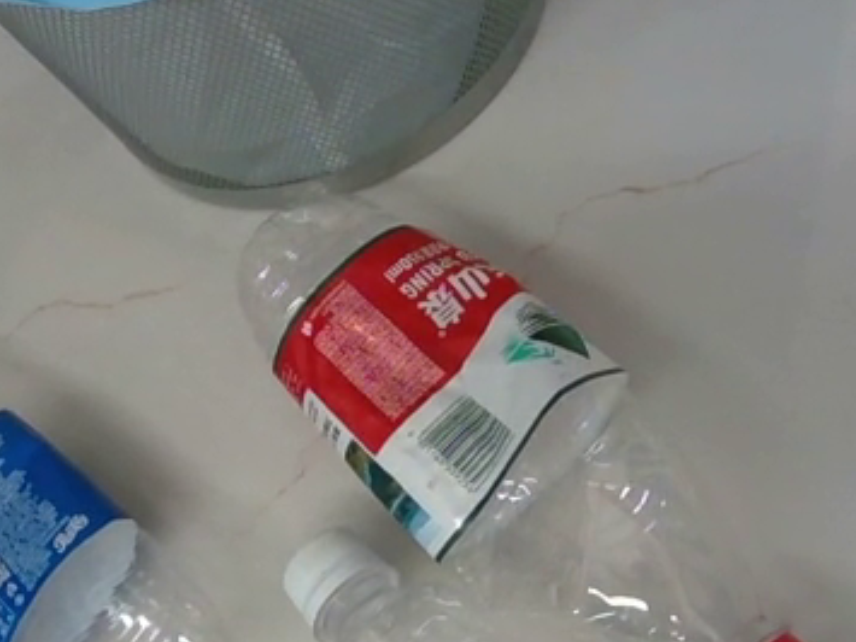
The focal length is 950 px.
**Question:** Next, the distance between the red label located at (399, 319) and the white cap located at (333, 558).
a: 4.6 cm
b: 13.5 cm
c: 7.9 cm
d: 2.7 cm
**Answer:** c

